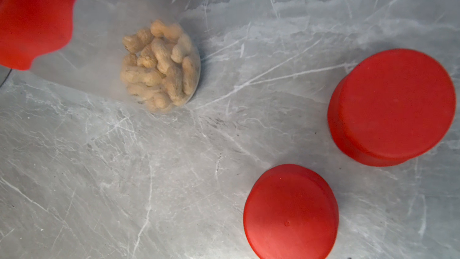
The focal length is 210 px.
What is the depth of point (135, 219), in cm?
20.7
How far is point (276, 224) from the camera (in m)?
0.142
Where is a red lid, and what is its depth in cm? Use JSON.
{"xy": [290, 218], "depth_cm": 14.0}
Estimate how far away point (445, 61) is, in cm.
14.5
